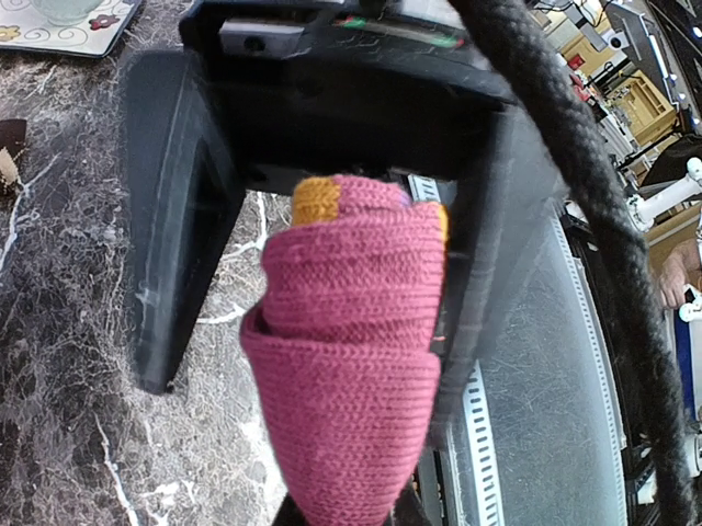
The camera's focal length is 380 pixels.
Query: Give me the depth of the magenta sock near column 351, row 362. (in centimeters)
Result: 5.9 cm
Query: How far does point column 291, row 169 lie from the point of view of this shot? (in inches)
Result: 4.6 in
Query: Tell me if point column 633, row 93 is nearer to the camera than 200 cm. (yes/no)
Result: no
